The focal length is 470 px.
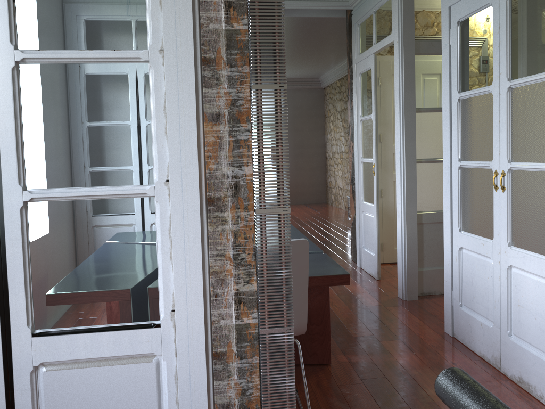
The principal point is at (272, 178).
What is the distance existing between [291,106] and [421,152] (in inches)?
295

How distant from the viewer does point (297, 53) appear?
8.31 m

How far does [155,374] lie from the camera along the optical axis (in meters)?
1.56

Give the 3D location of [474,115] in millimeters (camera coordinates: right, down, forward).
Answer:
(1220, -376, 2846)

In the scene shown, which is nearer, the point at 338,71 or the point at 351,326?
the point at 351,326

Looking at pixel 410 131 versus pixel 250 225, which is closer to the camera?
pixel 250 225

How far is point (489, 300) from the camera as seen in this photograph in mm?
2758

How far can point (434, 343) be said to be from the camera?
3.07 m

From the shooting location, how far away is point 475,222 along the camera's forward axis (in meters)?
2.88

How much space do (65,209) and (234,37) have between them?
0.77 metres

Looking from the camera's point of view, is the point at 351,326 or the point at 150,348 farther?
the point at 351,326

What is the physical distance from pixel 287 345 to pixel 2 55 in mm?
1278

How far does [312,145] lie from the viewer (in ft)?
37.5

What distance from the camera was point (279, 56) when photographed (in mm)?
1512

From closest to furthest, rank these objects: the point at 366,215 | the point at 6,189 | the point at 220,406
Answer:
the point at 6,189, the point at 220,406, the point at 366,215

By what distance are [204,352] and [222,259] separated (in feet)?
1.03

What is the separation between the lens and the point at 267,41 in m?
1.50

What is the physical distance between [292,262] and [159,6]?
1094 millimetres

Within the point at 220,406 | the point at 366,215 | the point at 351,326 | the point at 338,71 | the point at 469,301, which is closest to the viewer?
the point at 220,406

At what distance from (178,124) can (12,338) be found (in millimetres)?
851

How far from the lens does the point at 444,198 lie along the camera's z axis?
3.19m

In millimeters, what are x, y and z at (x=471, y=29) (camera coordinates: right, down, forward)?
(1200, -900, 2846)

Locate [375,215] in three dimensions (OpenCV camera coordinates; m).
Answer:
(1.00, 0.36, 4.58)
